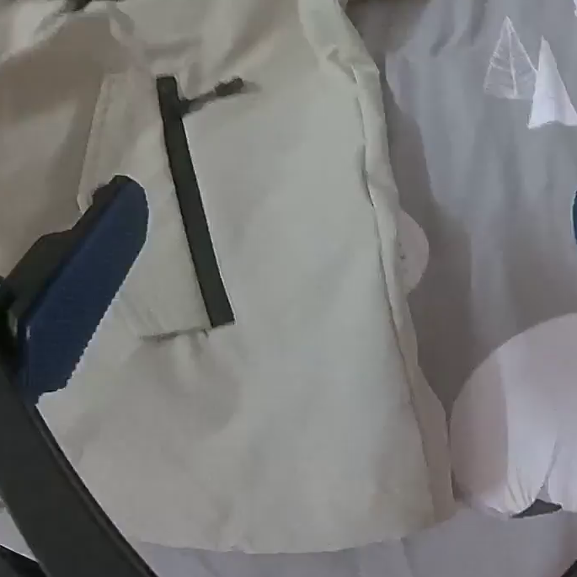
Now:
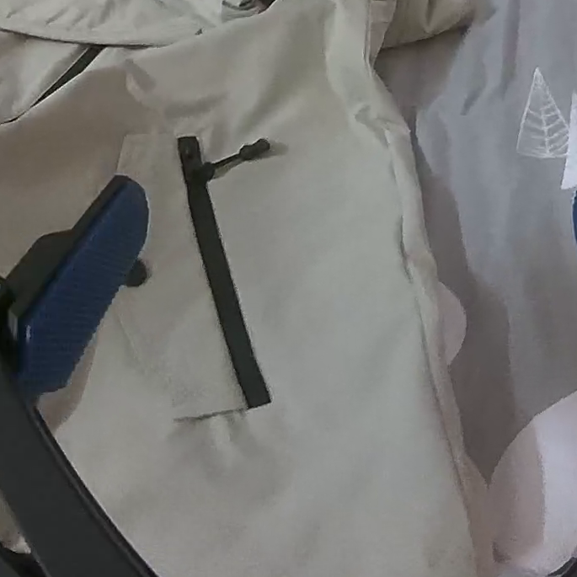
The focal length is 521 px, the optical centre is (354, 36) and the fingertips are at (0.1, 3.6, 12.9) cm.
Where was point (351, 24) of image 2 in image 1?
out of view
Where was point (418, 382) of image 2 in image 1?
[375, 302]
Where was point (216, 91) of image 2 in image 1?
[193, 33]
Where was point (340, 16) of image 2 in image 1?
out of view
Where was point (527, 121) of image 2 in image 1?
[495, 65]
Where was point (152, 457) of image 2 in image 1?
[114, 375]
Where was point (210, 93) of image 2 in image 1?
[187, 35]
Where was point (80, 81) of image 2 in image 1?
[64, 24]
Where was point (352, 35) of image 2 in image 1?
out of view
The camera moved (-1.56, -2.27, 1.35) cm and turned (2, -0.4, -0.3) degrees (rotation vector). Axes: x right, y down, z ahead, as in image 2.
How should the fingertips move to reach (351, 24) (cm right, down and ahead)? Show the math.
In image 1: out of view, so can't triangulate
Depth ≈ 29.8 cm
Right of the camera = (x - centre x) × depth / focal length = (351 - 354) × 29.8 / 521 = -0.2 cm
Down from the camera = (y - centre y) × depth / focal length = (24 - 36) × 29.8 / 521 = -0.7 cm
From the fingertips = (right, down, depth) - fingertips = (-0.2, -0.7, 29.8) - (0.1, 3.6, 12.9) = (-0.3, -4.3, 16.9) cm
Would the fingertips close on that exact spot? no
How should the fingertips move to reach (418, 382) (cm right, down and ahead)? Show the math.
In image 1: (375, 302)
Lens distortion: too large to triangulate
Depth ≈ 17.0 cm
Right of the camera ≈ 2.5 cm
Down from the camera ≈ 13.5 cm
From the fingertips = (right, down, depth) - fingertips = (2.5, 13.5, 17.0) - (0.1, 3.6, 12.9) = (2.4, 9.9, 4.1) cm
Would the fingertips close on that exact spot? no
